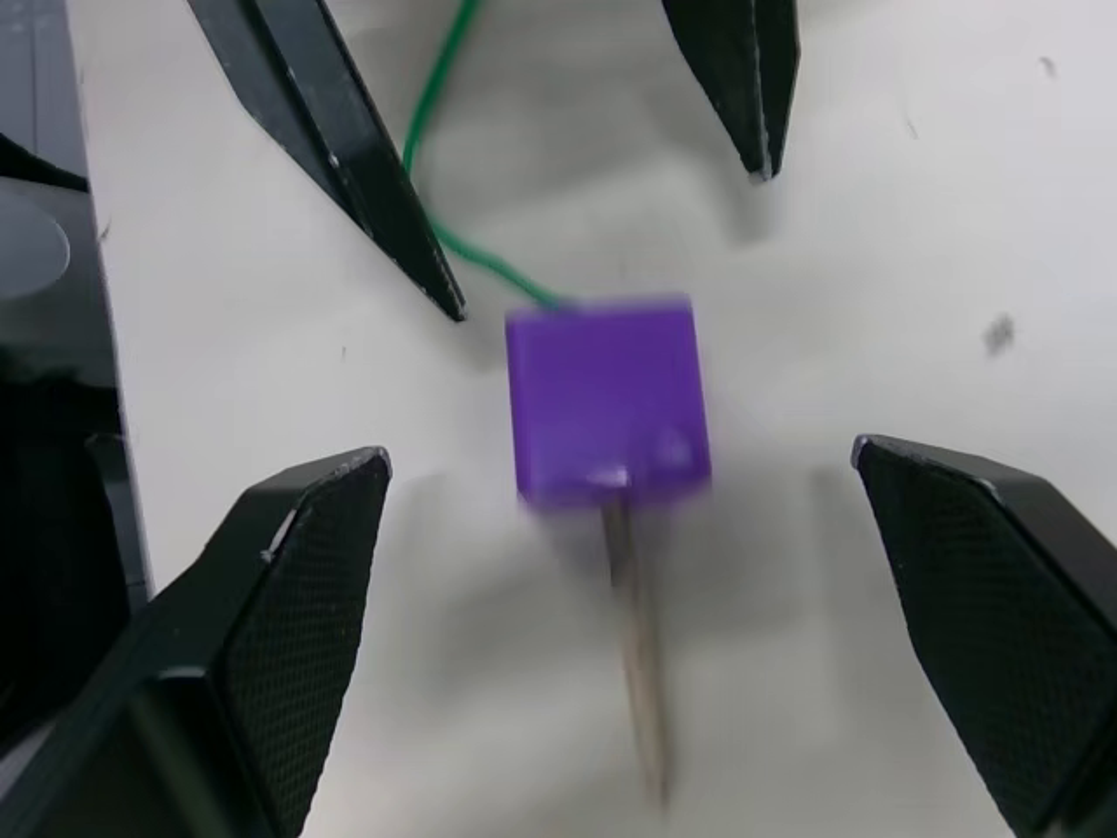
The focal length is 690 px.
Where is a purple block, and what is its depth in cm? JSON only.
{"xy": [603, 379], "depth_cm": 9.8}
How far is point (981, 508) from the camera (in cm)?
7.2
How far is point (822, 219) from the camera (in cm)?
12.6
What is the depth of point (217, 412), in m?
0.127
